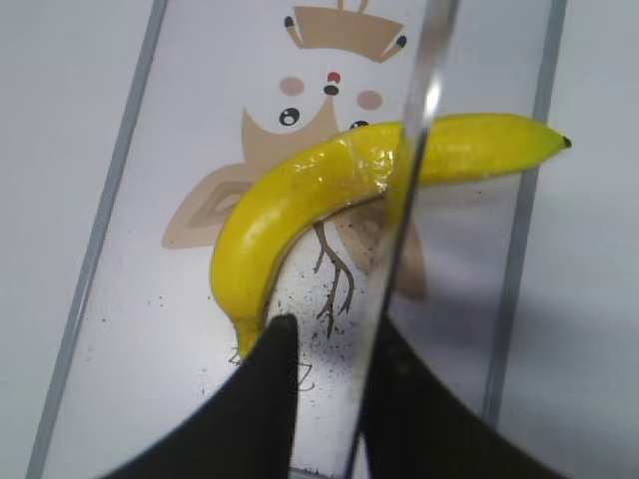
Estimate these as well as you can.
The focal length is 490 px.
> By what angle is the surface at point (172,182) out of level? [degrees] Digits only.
1
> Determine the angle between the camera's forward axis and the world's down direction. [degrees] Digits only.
6
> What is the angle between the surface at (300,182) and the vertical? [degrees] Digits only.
85
